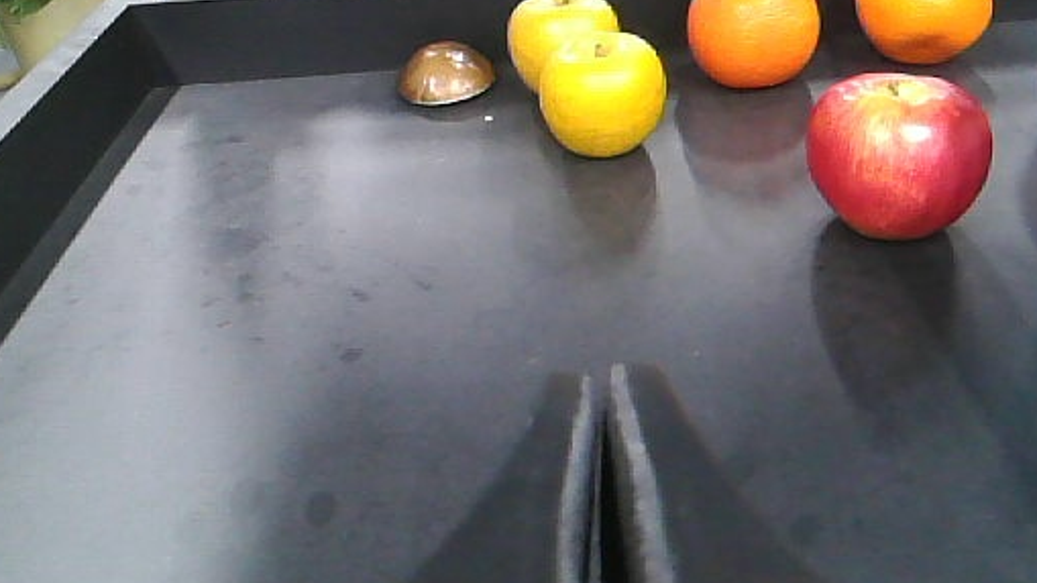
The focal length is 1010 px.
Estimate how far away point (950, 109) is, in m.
0.53
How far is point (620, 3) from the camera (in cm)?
77.3
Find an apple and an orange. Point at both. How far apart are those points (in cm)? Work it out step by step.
Apple: pixel (897, 143), depth ≈ 52.0 cm
Orange: pixel (923, 1), depth ≈ 70.1 cm
Difference in the image plane ≈ 13.0 cm
Depth difference = 70.1 - 52.0 = 18.1 cm
Straight-line distance = sqrt(difference in the image plane^2 + depth difference^2) = sqrt(13.0^2 + 18.1^2) = 22.3 cm
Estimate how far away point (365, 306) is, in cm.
53.4
